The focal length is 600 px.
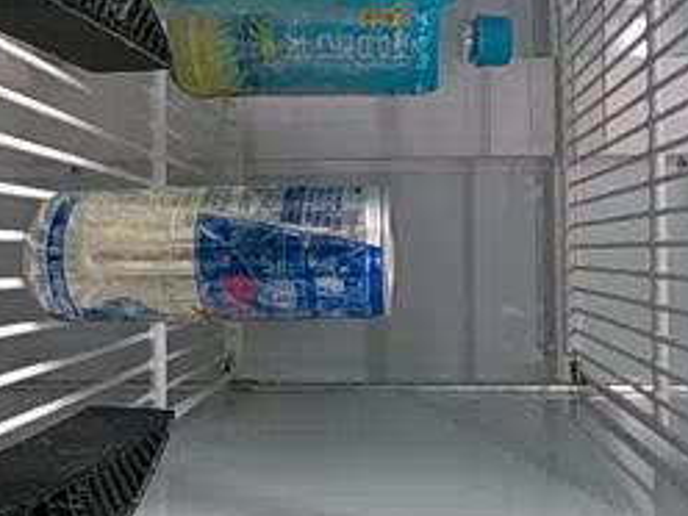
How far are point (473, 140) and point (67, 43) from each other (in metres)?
0.39

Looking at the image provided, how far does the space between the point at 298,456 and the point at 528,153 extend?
1.011 ft

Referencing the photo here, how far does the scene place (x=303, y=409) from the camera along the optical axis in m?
0.44

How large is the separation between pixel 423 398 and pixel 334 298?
0.866ft

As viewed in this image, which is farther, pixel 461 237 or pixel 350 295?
pixel 461 237

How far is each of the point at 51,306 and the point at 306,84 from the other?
7.76 inches

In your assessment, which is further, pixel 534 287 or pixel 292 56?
pixel 534 287

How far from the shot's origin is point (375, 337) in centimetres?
51.8

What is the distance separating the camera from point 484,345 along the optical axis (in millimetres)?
510

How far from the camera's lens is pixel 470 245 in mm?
511

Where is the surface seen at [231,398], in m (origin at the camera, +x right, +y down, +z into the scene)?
(-0.084, 0.107, 0.470)

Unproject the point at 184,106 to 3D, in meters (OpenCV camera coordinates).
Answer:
(-0.122, -0.117, 0.471)

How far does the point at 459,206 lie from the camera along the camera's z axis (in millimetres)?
509

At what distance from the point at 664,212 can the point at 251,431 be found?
27.2 centimetres

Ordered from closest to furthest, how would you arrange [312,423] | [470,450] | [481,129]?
[470,450] < [312,423] < [481,129]

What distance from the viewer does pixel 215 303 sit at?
0.746 feet

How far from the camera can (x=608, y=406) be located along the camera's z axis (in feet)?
1.40

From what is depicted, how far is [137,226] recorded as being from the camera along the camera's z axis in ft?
0.74

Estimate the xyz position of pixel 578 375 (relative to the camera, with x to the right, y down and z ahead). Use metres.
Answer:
(0.184, 0.093, 0.462)

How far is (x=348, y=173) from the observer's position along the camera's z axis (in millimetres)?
514

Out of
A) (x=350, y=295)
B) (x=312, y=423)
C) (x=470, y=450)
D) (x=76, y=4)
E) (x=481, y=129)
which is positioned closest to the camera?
(x=76, y=4)

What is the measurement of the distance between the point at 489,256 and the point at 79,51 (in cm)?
40.1

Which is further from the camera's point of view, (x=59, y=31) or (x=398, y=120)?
(x=398, y=120)
